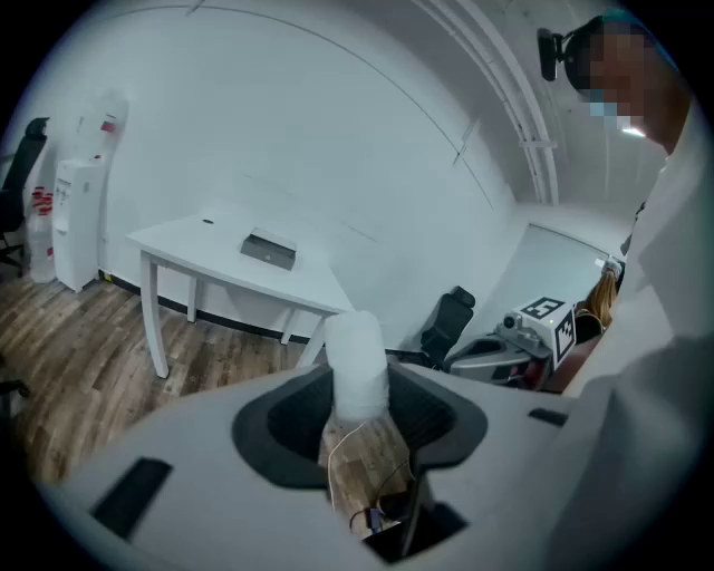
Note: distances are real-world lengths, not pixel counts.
Prompt: Distance of the point at x=240, y=366 relative to the point at x=268, y=176? Tell me briefly.
Response: That's roughly 42.6 inches.

Prompt: distance camera the point at x=296, y=157
Tell me briefly.
Response: About 29.2 inches from the camera.

Prompt: What's the depth of the point at x=299, y=288 in this frame? Tell me briefly.
Response: Somewhere near 24.8 inches.

Prompt: I need to know which of the point at x=276, y=145 and the point at x=240, y=366 is farther from the camera. Tell me briefly.
Response: The point at x=240, y=366, I'd say.

